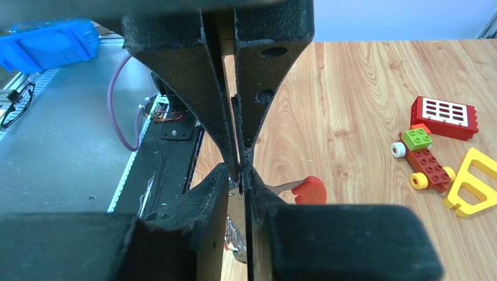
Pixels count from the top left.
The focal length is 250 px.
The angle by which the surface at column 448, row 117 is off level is 2 degrees.
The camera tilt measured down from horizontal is 54 degrees.
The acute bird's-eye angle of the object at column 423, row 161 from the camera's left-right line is 78 degrees.
